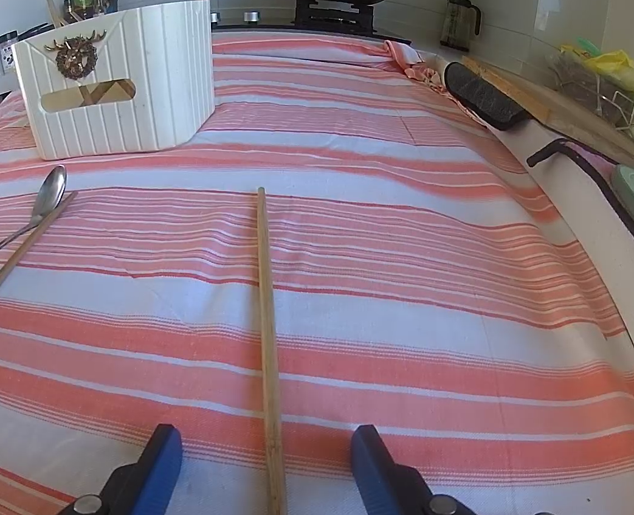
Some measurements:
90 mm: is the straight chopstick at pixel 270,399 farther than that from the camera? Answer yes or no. yes
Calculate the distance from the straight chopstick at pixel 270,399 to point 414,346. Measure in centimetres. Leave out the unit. 6.5
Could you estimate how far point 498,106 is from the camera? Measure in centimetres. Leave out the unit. 35.3
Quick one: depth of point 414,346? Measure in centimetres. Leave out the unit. 15.1
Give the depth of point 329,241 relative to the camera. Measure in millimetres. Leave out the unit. 200
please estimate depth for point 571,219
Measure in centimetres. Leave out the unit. 23.6
